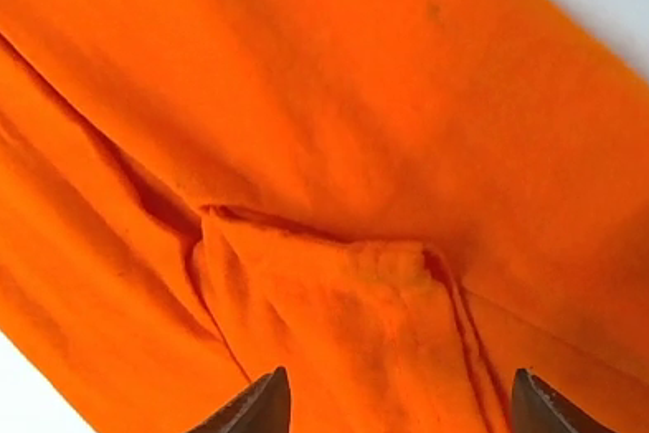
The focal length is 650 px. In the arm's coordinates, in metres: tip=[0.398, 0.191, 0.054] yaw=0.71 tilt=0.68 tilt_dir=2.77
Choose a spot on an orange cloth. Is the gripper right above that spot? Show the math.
Orange cloth: pixel (213, 146)
Where the gripper would land: (440, 348)
Offset right in the picture ≈ -0.069 m
Offset up in the picture ≈ 0.054 m
Picture right, in the arm's axes = (cos(yaw), sin(yaw)) = (cos(0.71), sin(0.71)) = (0.758, 0.652)
Picture up, in the arm's axes = (-sin(yaw), cos(yaw)) = (-0.652, 0.758)
Move = offset right · picture right + offset up · picture up = -0.069 · (0.758, 0.652) + 0.054 · (-0.652, 0.758) = (-0.088, -0.004) m
Goal = tip + move = (0.398, 0.191) + (-0.088, -0.004) = (0.310, 0.187) m
Distance to move = √((-0.088)² + (-0.004)²) = 0.088 m
Lined up (within 0.02 m)? 0.088 ≥ 0.02, so no
